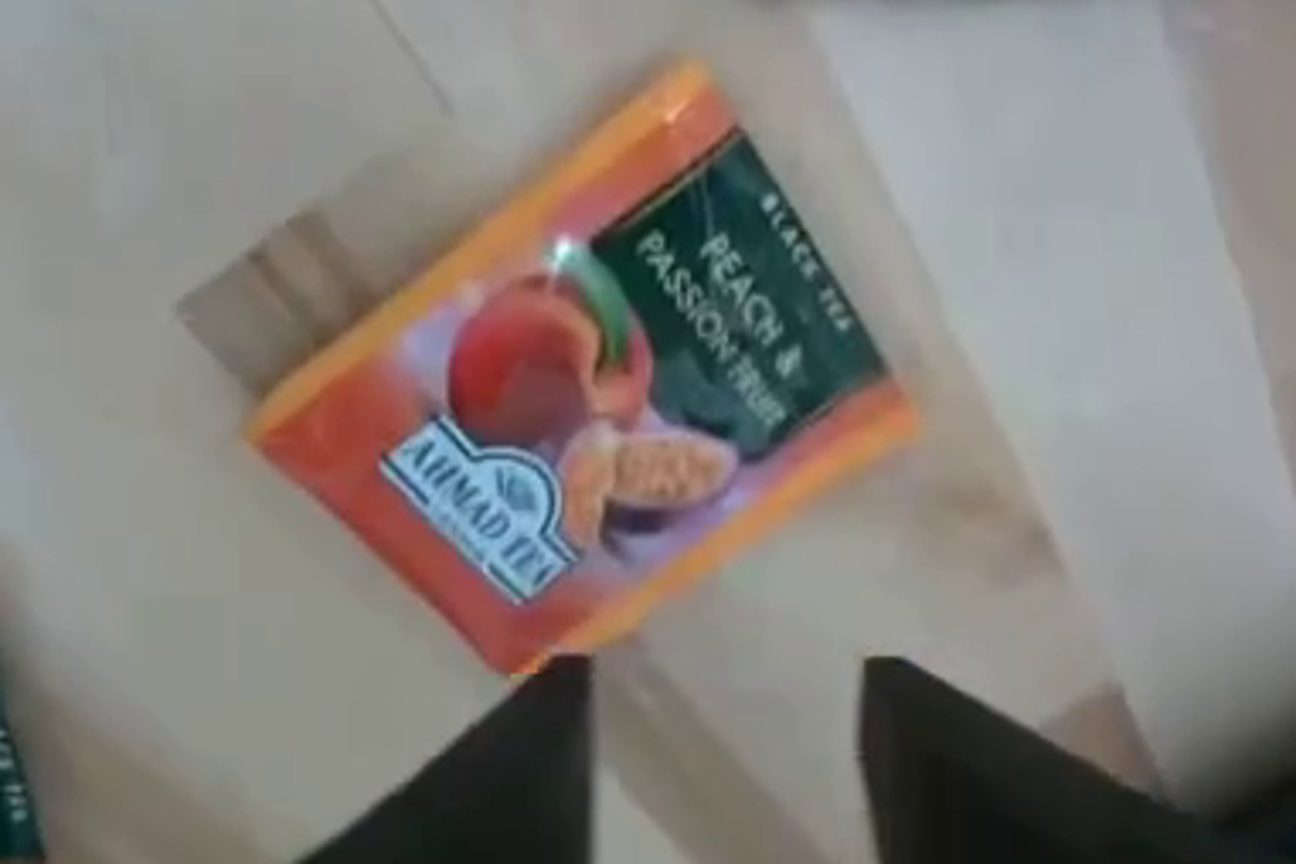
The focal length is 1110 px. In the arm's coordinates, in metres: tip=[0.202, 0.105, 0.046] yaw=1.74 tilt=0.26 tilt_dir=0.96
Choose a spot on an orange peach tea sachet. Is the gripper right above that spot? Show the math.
Orange peach tea sachet: pixel (590, 372)
Where the gripper would land: (620, 419)
Gap right in the picture ~ -0.005 m
Gap up in the picture ~ 0.008 m
Picture right, in the arm's axes = (cos(yaw), sin(yaw)) = (cos(1.74), sin(1.74)) = (-0.168, 0.986)
Picture up, in the arm's axes = (-sin(yaw), cos(yaw)) = (-0.986, -0.168)
Move = gap right * picture right + gap up * picture up = -0.005 * (-0.168, 0.986) + 0.008 * (-0.986, -0.168) = (-0.007, -0.006) m
Target = tip + move = (0.202, 0.105) + (-0.007, -0.006) = (0.195, 0.099) m
Length of the move = sqrt((-0.007)**2 + (-0.006)**2) = 0.009 m
Lined up (within 0.02 m)? 0.009 < 0.02, so yes
